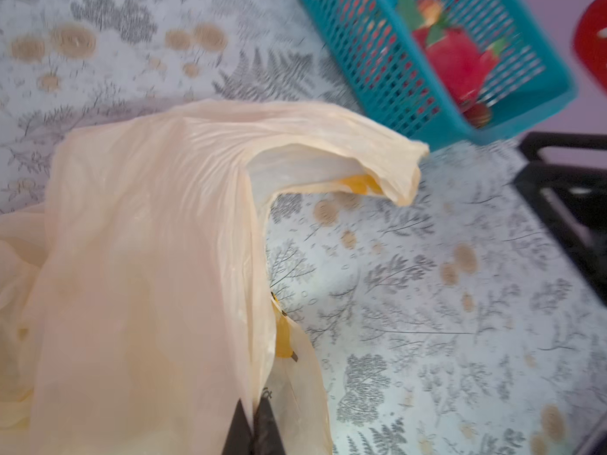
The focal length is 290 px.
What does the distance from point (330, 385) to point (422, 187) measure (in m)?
0.274

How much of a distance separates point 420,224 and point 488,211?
0.135 m

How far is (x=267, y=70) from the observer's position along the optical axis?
1.221ft

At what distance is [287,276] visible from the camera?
0.972 ft

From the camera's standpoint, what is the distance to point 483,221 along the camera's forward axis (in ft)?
1.512

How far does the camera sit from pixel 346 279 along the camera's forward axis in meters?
0.327

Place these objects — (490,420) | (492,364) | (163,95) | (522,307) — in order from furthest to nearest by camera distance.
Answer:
1. (522,307)
2. (492,364)
3. (490,420)
4. (163,95)

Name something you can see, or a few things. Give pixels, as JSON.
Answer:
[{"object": "blue mesh basket", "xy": [516, 117]}, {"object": "plastic bag", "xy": [142, 266]}]

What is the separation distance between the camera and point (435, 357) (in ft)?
1.144

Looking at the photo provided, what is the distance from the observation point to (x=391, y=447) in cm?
29.1

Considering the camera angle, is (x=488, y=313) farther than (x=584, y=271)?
Yes

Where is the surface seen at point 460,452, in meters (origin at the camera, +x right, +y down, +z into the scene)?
(0.162, 0.222, 0.326)

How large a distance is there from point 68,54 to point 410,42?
0.339 m

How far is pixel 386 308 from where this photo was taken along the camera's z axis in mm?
340

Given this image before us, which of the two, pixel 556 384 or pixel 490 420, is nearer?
pixel 490 420

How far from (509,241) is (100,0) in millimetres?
595

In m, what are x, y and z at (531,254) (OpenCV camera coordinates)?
(0.323, 0.040, 0.484)

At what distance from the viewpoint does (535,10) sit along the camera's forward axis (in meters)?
0.571
